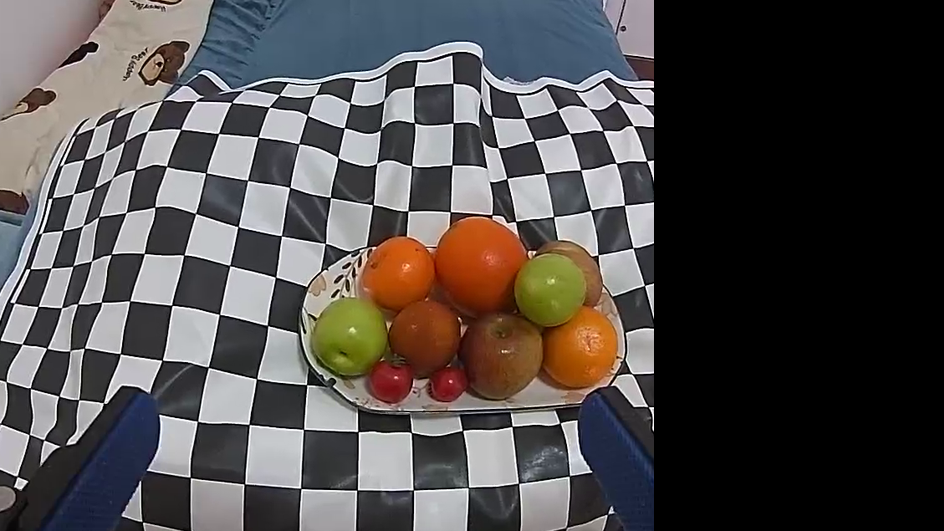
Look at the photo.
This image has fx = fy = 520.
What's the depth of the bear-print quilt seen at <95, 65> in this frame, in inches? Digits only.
45.4
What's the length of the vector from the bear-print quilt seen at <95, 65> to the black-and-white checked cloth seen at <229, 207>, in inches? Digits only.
38.8
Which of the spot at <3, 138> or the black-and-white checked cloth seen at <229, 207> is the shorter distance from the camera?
black-and-white checked cloth seen at <229, 207>
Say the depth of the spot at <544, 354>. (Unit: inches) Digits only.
14.4
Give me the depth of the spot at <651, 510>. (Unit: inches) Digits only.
2.9
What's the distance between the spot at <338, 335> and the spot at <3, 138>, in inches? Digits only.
39.4
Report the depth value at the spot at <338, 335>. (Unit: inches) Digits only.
14.4
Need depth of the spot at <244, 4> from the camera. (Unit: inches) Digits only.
52.6
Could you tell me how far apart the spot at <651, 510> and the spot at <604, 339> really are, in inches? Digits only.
12.5
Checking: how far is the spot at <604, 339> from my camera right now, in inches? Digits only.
13.9
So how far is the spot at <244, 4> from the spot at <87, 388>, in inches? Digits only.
50.4
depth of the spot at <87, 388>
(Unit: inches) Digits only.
14.8
